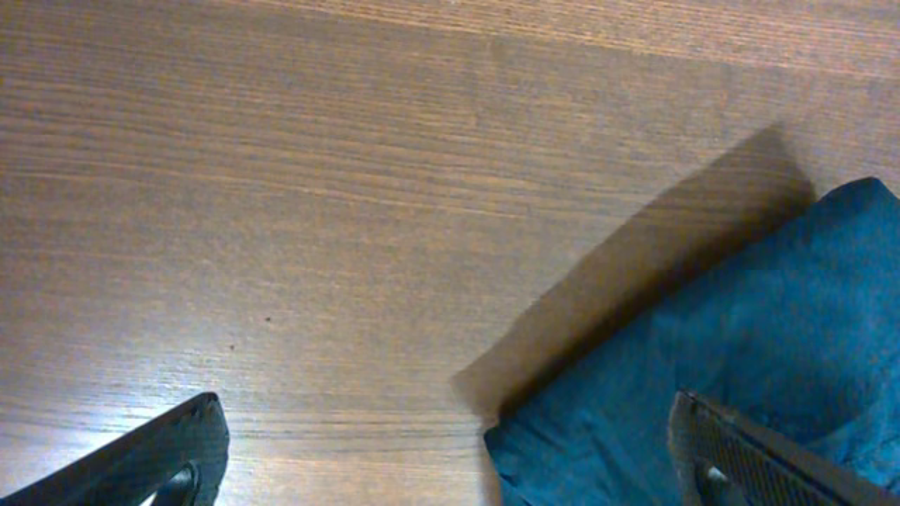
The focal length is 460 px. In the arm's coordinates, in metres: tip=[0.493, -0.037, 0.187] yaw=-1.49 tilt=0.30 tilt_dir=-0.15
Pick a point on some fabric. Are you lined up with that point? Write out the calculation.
Fabric: at (774, 336)
Spot straight below the gripper: (428, 257)
Gap right in the picture: about 0.194 m
Gap up in the picture: about -0.036 m
Picture right, in the arm's axes = (cos(yaw), sin(yaw)) = (cos(-1.49), sin(-1.49)) = (0.081, -0.997)
Picture up, in the arm's axes = (-sin(yaw), cos(yaw)) = (0.997, 0.081)
Move = gap right * picture right + gap up * picture up = 0.194 * (0.081, -0.997) + (-0.036) * (0.997, 0.081) = (-0.020, -0.196) m
Goal = tip + move = (0.493, -0.037) + (-0.020, -0.196) = (0.473, -0.233) m
Length of the move = sqrt((-0.020)^2 + (-0.196)^2) = 0.197 m
Lined up (within 0.02 m)? 0.197 >= 0.02, so no
